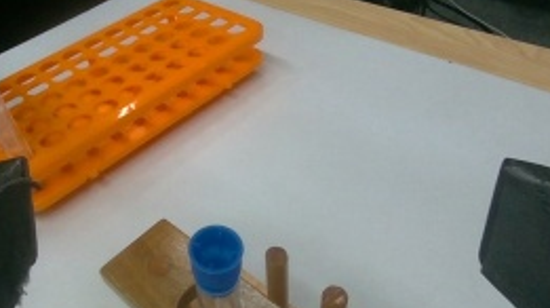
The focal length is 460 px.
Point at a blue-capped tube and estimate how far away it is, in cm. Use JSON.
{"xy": [215, 243], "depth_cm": 13.8}
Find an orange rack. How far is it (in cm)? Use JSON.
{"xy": [93, 100], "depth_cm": 34.3}
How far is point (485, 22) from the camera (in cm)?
159.3
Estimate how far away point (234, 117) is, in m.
0.38
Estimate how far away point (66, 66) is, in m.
0.38
